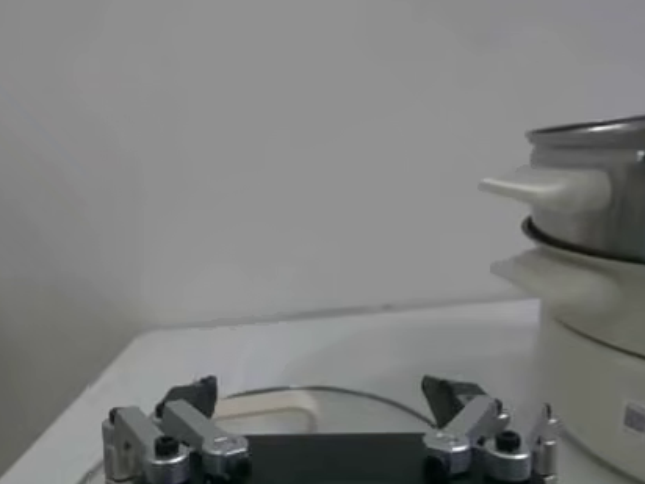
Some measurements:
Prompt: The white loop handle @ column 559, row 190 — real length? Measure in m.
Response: approximately 0.082 meters

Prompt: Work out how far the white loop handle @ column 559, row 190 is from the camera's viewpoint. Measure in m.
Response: approximately 0.299 meters

